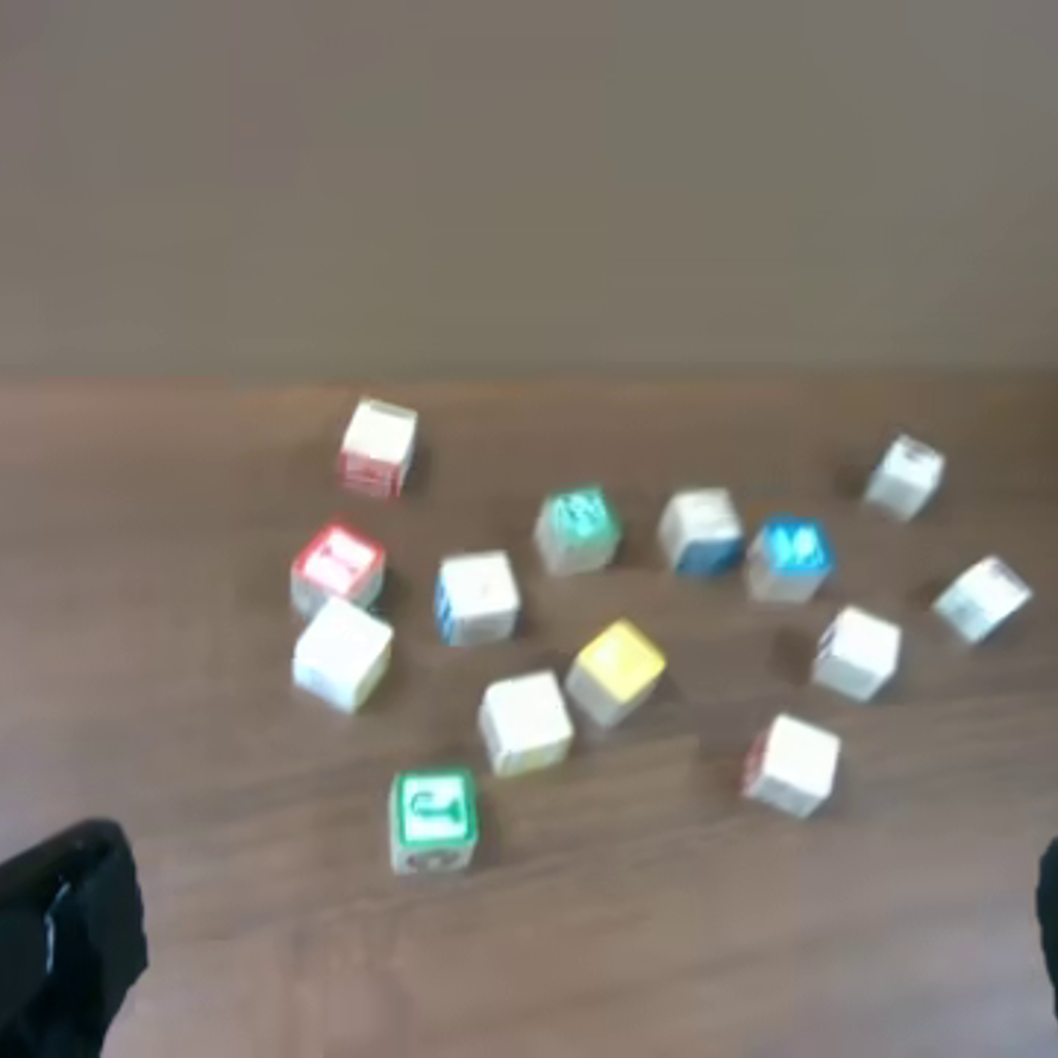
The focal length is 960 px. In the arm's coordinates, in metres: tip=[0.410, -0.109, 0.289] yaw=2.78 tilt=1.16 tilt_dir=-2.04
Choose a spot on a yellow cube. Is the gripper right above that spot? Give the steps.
Yellow cube: pixel (615, 674)
Going straight down, the gripper lands: below the picture
Error right in the picture ≈ 0.067 m
Error up in the picture ≈ 0.185 m
Picture right, in the arm's axes = (cos(yaw), sin(yaw)) = (cos(2.78), sin(2.78)) = (-0.935, 0.354)
Picture up, in the arm's axes = (-sin(yaw), cos(yaw)) = (-0.354, -0.935)
Move = error right · picture right + error up · picture up = 0.067 · (-0.935, 0.354) + 0.185 · (-0.354, -0.935) = (-0.128, -0.149) m
New position = tip + move = (0.410, -0.109) + (-0.128, -0.149) = (0.282, -0.258) m
Distance to move = √((-0.128)² + (-0.149)²) = 0.196 m
Lined up (within 0.02 m)? 0.196 ≥ 0.02, so no
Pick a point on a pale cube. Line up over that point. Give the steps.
Pale cube: pixel (524, 703)
Going straight down, the gripper lands: below the picture
Error right in the picture ≈ 0.028 m
Error up in the picture ≈ 0.166 m
Picture right, in the arm's axes = (cos(yaw), sin(yaw)) = (cos(2.78), sin(2.78)) = (-0.935, 0.354)
Picture up, in the arm's axes = (-sin(yaw), cos(yaw)) = (-0.354, -0.935)
Move = error right · picture right + error up · picture up = 0.028 · (-0.935, 0.354) + 0.166 · (-0.354, -0.935) = (-0.085, -0.145) m
New position = tip + move = (0.410, -0.109) + (-0.085, -0.145) = (0.325, -0.254) m
Distance to move = √((-0.085)² + (-0.145)²) = 0.168 m
Already lined up (within 0.02 m)? 0.168 ≥ 0.02, so no
